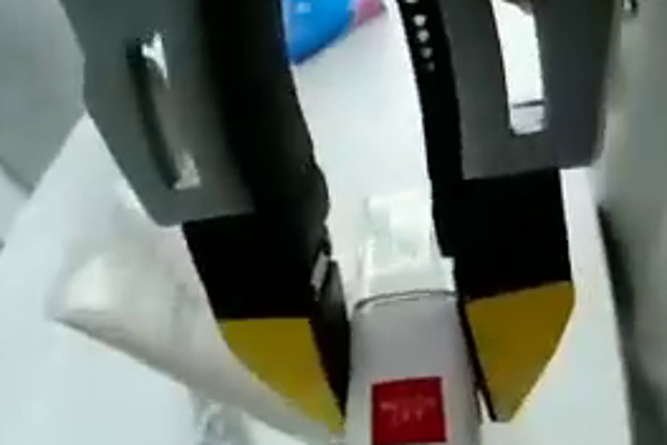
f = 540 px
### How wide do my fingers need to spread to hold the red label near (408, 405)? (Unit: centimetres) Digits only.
1.5

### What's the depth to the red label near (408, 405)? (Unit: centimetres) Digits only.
10.9

